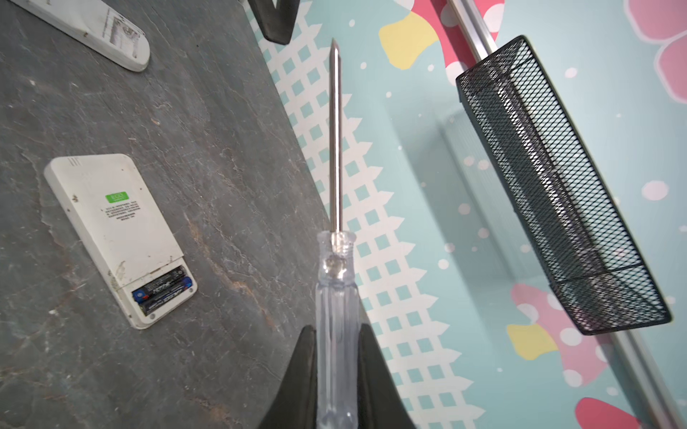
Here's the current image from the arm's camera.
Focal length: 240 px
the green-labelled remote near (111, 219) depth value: 19 centimeters
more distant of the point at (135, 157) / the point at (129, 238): the point at (135, 157)
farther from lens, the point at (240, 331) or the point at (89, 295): the point at (240, 331)
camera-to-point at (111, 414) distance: 16 centimeters
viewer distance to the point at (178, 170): 28 centimeters
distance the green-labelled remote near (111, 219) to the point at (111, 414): 13 centimeters
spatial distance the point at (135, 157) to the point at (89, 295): 13 centimeters
